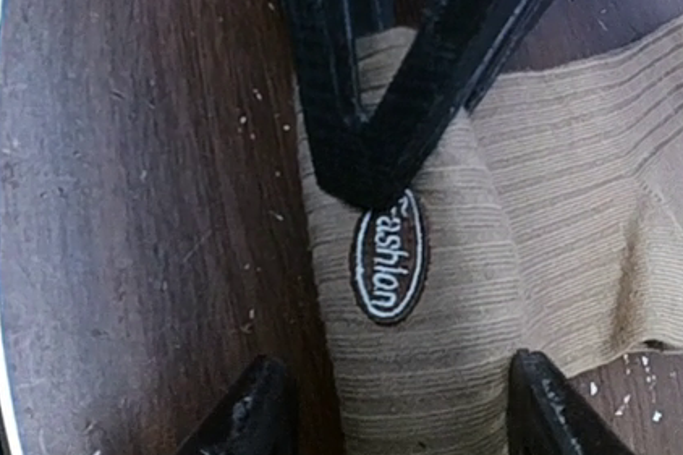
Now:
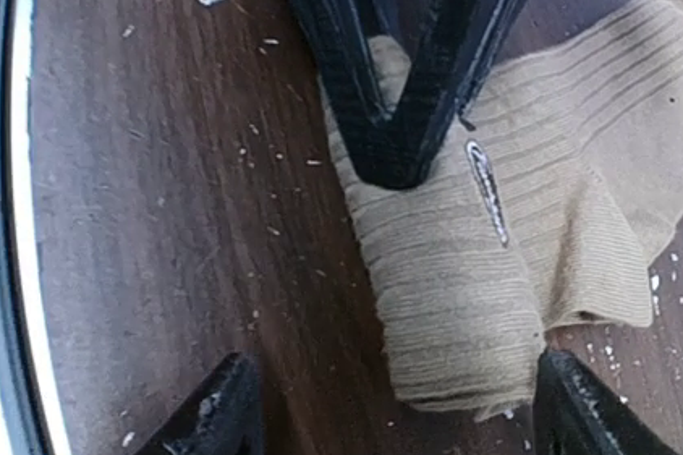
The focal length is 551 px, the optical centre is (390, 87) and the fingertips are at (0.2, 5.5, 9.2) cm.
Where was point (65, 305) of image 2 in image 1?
[24, 294]
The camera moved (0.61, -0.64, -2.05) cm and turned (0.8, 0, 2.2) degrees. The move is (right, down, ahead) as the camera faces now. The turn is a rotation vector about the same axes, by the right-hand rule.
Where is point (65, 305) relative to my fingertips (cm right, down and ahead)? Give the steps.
Same point in image 1: (24, 294)
Lens distortion: too large to triangulate
Depth ≈ 10.3 cm
Right of the camera ≈ -7.4 cm
Down from the camera ≈ 4.9 cm
From the fingertips = (right, down, depth) − fingertips = (-7.4, 4.9, 10.3) − (0.2, 5.5, 9.2) = (-7.6, -0.6, 1.1) cm
Between the fingers? no
